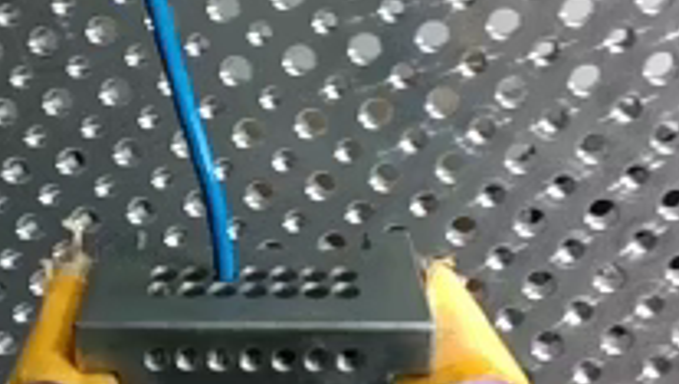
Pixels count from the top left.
Could you estimate how far point (264, 346) is from the camera, in cm? Tell me briefly. About 11.3 cm from the camera.
depth of point (631, 195)
I need it in cm. Tell me briefly. About 30.0 cm.
What's the distance between point (264, 346) and point (637, 41), in cm? Tell me briefly. Roughly 20.6 cm in a straight line.
